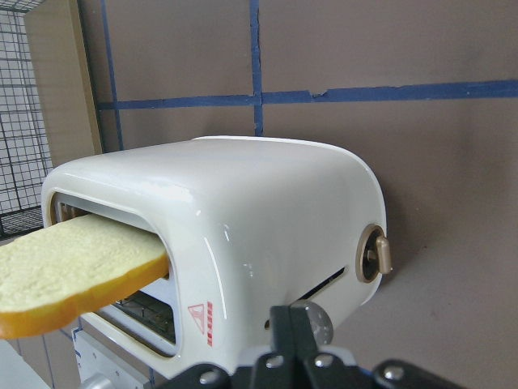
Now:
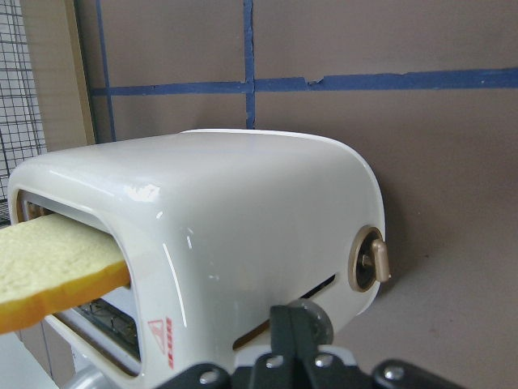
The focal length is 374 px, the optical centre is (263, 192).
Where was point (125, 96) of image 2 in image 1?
[134, 110]
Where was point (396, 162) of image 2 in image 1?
[395, 164]
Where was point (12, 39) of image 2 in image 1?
[17, 56]
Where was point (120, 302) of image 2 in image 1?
[157, 292]
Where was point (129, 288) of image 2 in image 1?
[167, 278]
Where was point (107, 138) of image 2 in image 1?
[114, 150]
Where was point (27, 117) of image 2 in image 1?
[32, 132]
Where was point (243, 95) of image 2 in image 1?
[251, 107]
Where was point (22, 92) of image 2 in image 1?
[27, 108]
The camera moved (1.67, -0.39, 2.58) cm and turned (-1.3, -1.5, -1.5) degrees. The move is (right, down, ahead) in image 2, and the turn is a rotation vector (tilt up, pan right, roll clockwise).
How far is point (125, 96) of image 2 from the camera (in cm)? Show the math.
Same point in image 1: (134, 110)
Lens distortion: small
Without the rotation = (134, 110) rotated by (1.3, 1.5, 1.5) degrees = (146, 99)
Shift in x = 146 − 125 = 21 px
Pixels from centre = 146 − 263 = -117 px
Depth = (focal length × move right − pixels from centre × move ahead) / shift = (374 × 1.67 − (-117) × 2.58) / 21 = (624.58 − (-301.86)) / 21 = 926.44 / 21 = 44.1 cm
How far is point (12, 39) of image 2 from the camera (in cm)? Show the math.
Same point in image 1: (17, 56)
Lens distortion: small
Without the rotation = (17, 56) rotated by (1.3, 1.5, 1.5) degrees = (32, 42)
Shift in x = 32 − 12 = 20 px
Pixels from centre = 32 − 263 = -231 px
Depth = (focal length × move right − pixels from centre × move ahead) / shift = (374 × 1.67 − (-231) × 2.58) / 20 = (624.58 − (-595.98)) / 20 = 1220.56 / 20 = 61.0 cm
